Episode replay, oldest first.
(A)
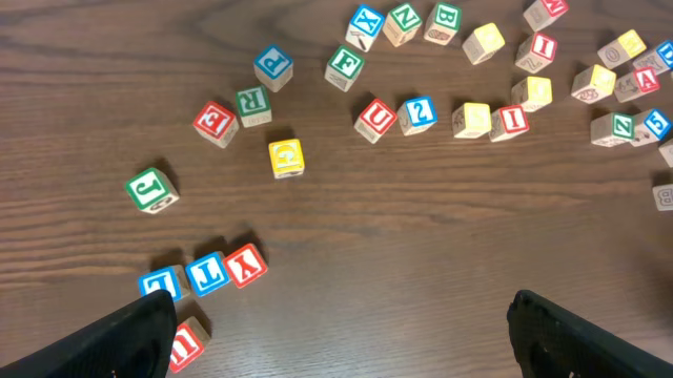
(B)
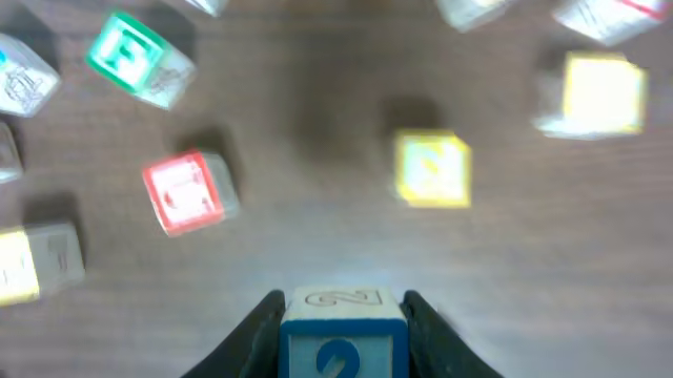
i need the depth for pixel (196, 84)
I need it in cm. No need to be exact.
19 cm

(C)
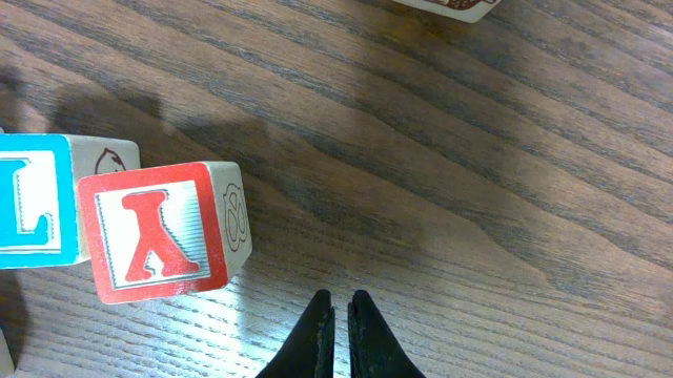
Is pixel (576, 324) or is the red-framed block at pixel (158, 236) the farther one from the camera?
pixel (576, 324)

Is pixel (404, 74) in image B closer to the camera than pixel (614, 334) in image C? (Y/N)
N

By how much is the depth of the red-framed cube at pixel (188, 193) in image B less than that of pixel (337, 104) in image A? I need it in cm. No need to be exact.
22 cm

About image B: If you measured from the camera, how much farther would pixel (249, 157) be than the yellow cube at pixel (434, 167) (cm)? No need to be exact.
3 cm

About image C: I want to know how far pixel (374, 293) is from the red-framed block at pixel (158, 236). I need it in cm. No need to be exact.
7 cm

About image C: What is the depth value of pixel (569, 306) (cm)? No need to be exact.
12 cm

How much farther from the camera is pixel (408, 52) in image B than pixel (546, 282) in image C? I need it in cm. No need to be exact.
7 cm

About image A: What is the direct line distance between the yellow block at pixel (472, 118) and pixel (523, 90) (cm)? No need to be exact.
8 cm

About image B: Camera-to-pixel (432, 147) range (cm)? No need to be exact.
16 cm

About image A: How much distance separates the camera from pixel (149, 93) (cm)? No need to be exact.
35 cm

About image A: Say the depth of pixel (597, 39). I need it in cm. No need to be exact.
45 cm

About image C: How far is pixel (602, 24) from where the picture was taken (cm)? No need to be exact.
11 cm

